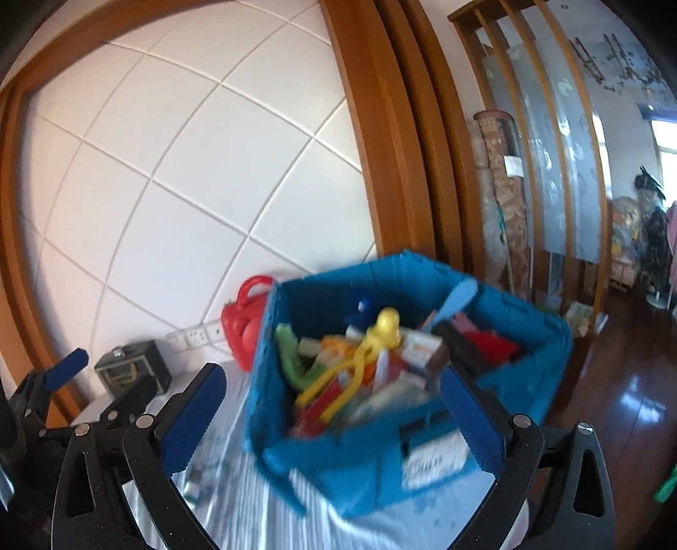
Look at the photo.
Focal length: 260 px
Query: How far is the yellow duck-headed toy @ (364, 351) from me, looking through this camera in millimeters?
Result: 359 millimeters
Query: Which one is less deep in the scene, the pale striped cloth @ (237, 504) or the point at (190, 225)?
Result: The pale striped cloth @ (237, 504)
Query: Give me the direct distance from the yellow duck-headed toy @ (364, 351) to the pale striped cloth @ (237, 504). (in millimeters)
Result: 409 millimeters
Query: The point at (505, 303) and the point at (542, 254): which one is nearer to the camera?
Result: The point at (505, 303)
